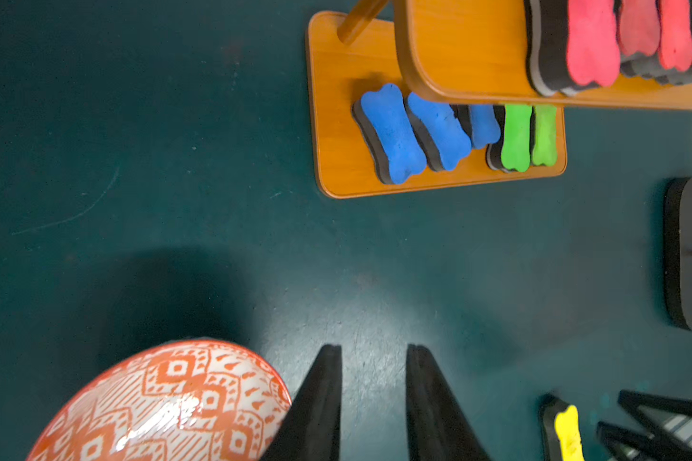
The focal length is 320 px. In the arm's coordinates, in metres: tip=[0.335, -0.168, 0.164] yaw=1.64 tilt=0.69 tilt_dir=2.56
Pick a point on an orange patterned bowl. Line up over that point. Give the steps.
Orange patterned bowl: pixel (182, 412)
Where the gripper would land: (281, 273)
Error right in the picture: about -0.059 m
Error up in the picture: about -0.072 m
Picture right, in the arm's axes = (cos(yaw), sin(yaw)) = (cos(1.64), sin(1.64)) = (-0.069, 0.998)
Picture up, in the arm's axes = (-sin(yaw), cos(yaw)) = (-0.998, -0.069)
Move = error right * picture right + error up * picture up = -0.059 * (-0.069, 0.998) + (-0.072) * (-0.998, -0.069) = (0.076, -0.054) m
Goal = tip + move = (0.335, -0.168) + (0.076, -0.054) = (0.411, -0.222) m
Distance to move = sqrt(0.076^2 + (-0.054)^2) = 0.093 m
Lined up before the move (within 0.02 m)? 0.093 >= 0.02, so no
